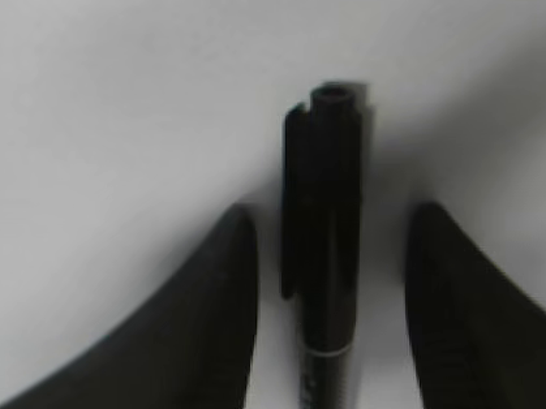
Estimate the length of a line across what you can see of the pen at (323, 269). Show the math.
Actual span: about 1.4 cm
Edges: (280, 267), (358, 272)
Span in the image = sqrt((358 - 280)^2 + (272 - 267)^2) = 78 px
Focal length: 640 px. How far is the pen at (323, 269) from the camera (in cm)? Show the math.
Depth = focal length * actual span / span in the image = 640 * 1.4 / 78 = 11.5 cm
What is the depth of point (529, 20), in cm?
9.6
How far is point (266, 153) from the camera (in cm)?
10.8
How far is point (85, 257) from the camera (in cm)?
11.9
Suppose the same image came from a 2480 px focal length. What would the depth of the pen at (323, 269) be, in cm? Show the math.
Depth = focal length * actual span / span in the image = 2480 * 1.4 / 78 = 44.5 cm
